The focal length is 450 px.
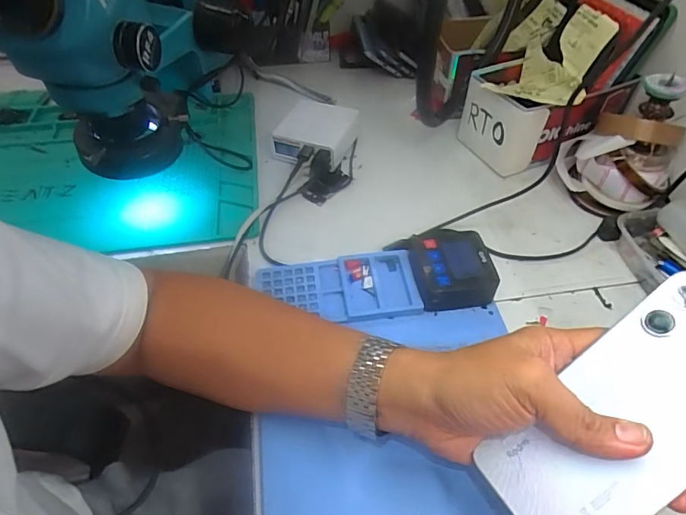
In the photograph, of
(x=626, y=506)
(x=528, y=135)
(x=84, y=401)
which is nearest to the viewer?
(x=626, y=506)

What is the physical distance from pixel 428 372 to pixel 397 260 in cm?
18.5

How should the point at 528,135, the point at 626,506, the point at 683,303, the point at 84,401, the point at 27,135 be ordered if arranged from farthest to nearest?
the point at 27,135 → the point at 528,135 → the point at 84,401 → the point at 683,303 → the point at 626,506

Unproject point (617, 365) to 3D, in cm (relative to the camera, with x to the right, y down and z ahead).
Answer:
(15.7, 6.2, 25.5)

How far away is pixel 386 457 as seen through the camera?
32.9 cm

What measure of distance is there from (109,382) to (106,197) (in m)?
0.22

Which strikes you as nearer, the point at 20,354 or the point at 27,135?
the point at 20,354

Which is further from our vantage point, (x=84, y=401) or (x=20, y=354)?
(x=84, y=401)

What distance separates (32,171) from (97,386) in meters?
0.31

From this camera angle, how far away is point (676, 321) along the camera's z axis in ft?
0.82

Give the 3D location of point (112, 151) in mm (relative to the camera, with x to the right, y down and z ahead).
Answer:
(-214, -98, 412)

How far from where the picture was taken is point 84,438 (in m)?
0.46

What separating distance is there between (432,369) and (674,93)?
15.43 inches

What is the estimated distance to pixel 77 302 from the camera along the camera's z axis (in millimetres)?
300

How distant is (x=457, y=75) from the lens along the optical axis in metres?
0.59

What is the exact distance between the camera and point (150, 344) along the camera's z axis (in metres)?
0.36

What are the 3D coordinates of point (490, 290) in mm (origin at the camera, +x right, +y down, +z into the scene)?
(134, 30, 403)

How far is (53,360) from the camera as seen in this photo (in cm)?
29.5

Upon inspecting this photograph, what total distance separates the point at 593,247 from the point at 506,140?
159 mm

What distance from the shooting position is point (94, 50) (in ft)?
1.06

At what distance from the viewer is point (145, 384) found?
47.8 centimetres

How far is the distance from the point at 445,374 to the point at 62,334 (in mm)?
247
